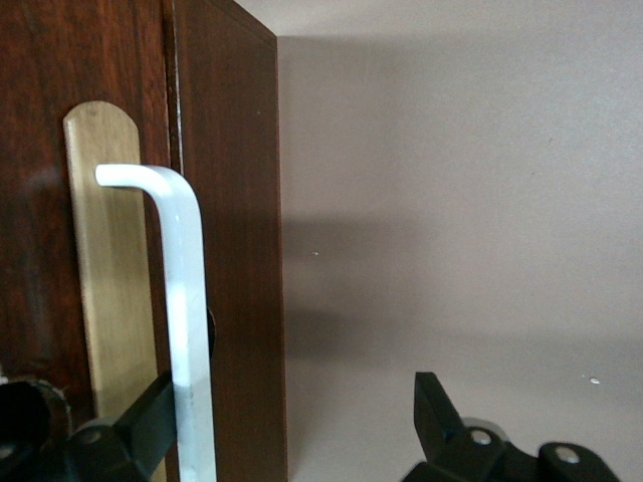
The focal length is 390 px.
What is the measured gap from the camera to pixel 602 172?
0.214 meters

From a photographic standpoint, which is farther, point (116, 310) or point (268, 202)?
point (268, 202)

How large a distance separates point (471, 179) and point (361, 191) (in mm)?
69

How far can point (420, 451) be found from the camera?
0.274m

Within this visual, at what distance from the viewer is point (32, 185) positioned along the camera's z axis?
0.115m

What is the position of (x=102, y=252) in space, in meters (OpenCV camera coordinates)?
(-0.077, 0.003, 0.134)

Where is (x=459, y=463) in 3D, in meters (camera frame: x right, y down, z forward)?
(0.033, 0.054, 0.096)

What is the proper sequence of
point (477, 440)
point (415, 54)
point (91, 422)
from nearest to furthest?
point (477, 440)
point (91, 422)
point (415, 54)

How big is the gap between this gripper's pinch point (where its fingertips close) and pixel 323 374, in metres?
0.130

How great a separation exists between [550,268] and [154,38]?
0.236 m

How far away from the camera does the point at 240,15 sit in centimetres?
21.4

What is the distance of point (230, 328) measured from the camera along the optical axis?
8.51 inches

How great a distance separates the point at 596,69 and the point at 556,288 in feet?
0.402

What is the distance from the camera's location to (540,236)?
0.229 m

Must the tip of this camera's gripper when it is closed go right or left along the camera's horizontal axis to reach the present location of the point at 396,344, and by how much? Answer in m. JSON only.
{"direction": "right", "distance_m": 0.060}

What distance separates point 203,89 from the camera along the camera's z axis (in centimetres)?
18.3

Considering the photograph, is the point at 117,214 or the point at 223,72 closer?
the point at 117,214

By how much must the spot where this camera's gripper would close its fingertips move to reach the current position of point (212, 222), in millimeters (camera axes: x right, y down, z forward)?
(-46, -74, 31)

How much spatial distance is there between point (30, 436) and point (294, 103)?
22.3 cm

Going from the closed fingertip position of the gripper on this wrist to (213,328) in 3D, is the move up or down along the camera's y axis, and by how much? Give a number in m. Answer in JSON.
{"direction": "up", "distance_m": 0.021}

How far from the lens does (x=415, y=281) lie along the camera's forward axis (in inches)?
10.10

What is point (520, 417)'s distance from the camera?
0.248m

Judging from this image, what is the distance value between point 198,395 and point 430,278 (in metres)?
0.165

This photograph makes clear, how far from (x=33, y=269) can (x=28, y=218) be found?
0.015 metres

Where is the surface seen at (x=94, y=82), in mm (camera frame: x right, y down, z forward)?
(-79, -56, 132)

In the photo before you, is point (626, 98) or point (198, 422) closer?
point (198, 422)

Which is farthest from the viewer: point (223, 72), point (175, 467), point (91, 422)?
point (223, 72)
